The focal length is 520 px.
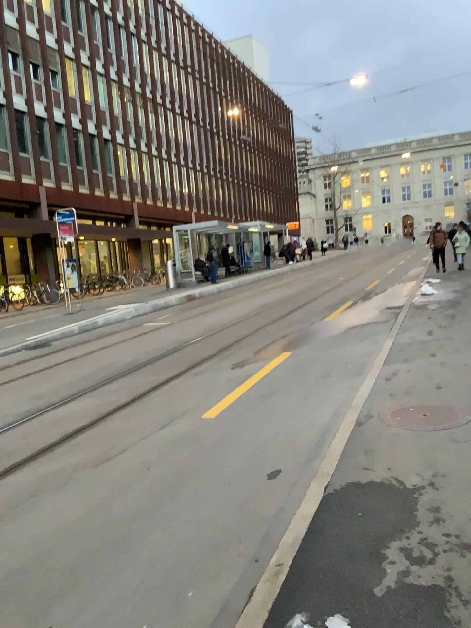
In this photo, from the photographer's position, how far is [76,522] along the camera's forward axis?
348 cm

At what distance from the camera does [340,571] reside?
248 cm

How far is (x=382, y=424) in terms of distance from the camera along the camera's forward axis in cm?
436

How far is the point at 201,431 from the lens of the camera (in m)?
4.98

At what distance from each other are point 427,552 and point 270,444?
2.01 meters

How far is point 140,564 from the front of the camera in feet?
9.59

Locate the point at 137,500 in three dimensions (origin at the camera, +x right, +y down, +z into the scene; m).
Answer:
(-0.69, 1.37, 3.71)

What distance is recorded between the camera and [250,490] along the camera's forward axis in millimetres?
3662

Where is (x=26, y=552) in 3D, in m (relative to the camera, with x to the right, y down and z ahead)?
(-1.25, 1.48, 3.16)

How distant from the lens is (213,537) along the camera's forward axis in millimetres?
3109

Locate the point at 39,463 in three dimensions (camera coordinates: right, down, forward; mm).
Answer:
(-1689, 1355, 4527)

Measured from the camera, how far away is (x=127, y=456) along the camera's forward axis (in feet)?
15.0

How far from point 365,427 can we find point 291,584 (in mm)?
2085

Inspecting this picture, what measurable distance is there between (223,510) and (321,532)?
2.57 feet

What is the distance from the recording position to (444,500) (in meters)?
3.01
